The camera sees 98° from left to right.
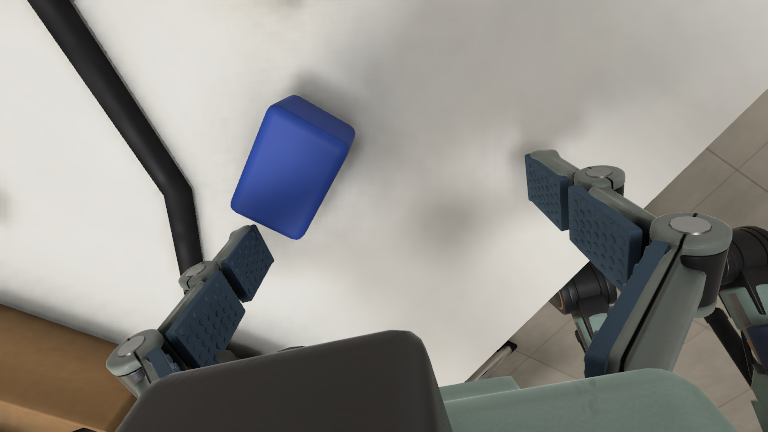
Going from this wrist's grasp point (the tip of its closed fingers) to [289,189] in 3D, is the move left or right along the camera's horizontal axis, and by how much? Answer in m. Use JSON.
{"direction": "left", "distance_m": 0.047}

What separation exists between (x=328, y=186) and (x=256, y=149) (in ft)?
0.118

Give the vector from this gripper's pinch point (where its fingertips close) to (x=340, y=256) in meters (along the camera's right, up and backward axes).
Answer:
(-0.032, -0.030, -0.051)

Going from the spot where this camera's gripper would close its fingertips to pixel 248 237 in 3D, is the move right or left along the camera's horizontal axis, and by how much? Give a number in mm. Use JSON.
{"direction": "left", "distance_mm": 70}

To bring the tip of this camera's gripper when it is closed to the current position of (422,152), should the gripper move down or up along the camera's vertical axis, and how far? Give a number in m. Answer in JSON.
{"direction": "up", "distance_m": 0.034}

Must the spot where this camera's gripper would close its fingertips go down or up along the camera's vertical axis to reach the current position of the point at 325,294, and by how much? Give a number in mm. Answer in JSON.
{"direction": "down", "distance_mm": 59}

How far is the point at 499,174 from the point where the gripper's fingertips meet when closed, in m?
0.072

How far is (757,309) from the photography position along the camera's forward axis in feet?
1.833

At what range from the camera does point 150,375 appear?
9.6 cm

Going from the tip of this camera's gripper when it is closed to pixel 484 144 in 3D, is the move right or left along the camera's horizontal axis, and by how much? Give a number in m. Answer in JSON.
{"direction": "right", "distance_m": 0.053}

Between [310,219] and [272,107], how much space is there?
5.5cm

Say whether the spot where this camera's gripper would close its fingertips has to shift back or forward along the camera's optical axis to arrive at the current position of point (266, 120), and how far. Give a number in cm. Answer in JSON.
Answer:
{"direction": "back", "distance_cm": 2.8}

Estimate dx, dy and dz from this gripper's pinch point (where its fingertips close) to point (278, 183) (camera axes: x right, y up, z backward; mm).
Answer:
(-52, 13, 15)

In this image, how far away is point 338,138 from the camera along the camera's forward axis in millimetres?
151

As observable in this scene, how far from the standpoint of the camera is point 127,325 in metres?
0.258

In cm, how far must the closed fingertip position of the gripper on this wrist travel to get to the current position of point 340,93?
6.7

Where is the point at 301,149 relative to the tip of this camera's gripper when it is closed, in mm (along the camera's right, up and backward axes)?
(-40, 27, 23)

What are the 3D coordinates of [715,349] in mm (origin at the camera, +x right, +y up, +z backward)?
(1278, -515, -1288)

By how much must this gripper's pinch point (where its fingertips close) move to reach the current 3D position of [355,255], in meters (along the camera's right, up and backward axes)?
(-0.022, -0.029, -0.051)

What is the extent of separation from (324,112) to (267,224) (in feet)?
0.211
